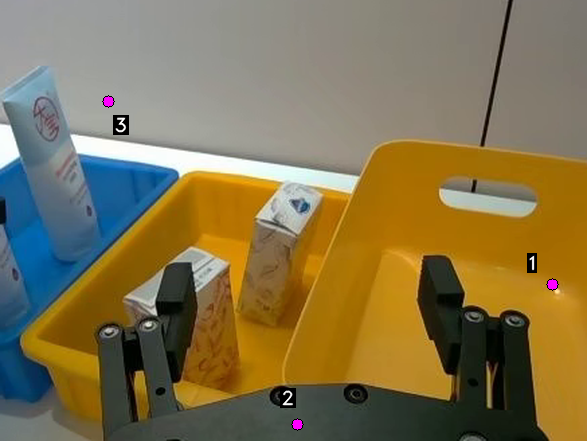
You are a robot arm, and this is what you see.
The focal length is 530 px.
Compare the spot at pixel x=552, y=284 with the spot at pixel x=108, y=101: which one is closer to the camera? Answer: spot at pixel x=552, y=284
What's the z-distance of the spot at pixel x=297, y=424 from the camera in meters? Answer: 0.115
